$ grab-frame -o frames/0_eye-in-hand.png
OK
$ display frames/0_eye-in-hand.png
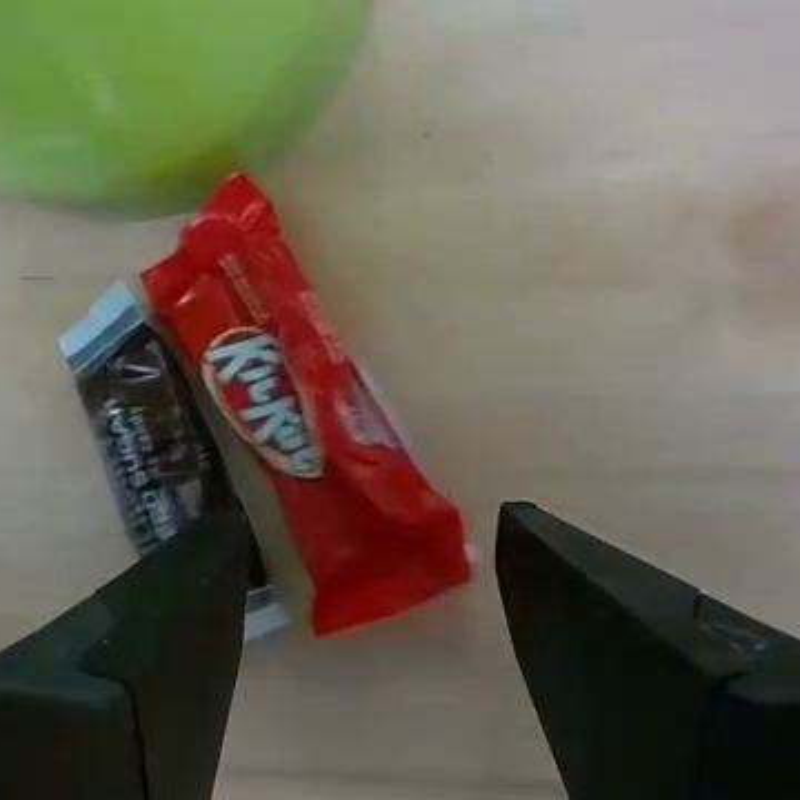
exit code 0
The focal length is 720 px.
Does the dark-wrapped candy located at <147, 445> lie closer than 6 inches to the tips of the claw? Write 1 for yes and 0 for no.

1

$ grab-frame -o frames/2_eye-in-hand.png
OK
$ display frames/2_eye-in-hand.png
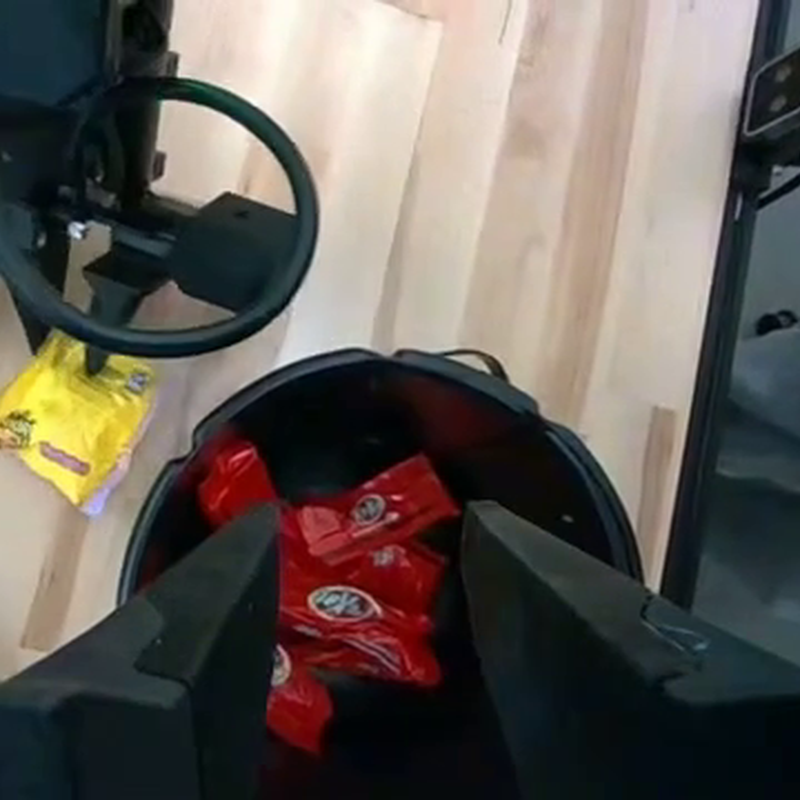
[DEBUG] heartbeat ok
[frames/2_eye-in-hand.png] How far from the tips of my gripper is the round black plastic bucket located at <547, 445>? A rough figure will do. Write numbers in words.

Seven inches

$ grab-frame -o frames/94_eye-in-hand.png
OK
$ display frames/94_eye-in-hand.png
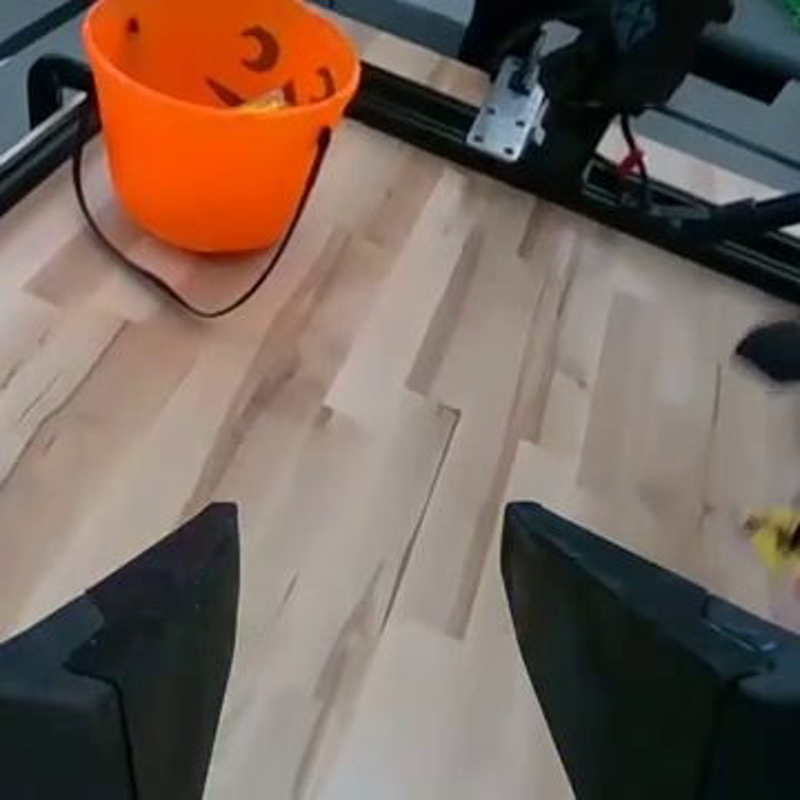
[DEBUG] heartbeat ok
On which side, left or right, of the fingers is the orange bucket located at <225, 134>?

Left

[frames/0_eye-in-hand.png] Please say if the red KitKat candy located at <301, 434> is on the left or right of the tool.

Left

